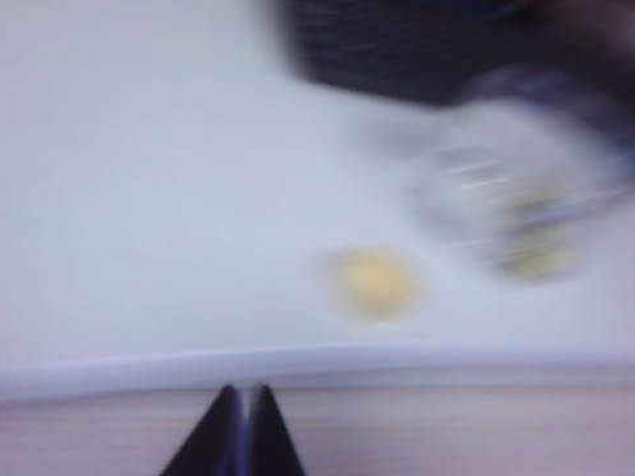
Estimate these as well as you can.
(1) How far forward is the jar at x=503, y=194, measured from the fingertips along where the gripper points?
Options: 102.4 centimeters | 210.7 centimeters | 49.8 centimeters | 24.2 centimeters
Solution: 24.2 centimeters
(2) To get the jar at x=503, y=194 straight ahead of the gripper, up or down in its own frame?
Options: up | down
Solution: down
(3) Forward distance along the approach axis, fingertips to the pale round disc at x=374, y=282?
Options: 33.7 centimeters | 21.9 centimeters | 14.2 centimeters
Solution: 14.2 centimeters
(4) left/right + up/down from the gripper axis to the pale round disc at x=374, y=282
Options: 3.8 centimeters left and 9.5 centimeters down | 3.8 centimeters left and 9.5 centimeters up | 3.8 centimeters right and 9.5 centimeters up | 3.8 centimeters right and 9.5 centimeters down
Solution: 3.8 centimeters right and 9.5 centimeters down
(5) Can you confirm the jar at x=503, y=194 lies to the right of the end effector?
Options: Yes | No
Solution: Yes
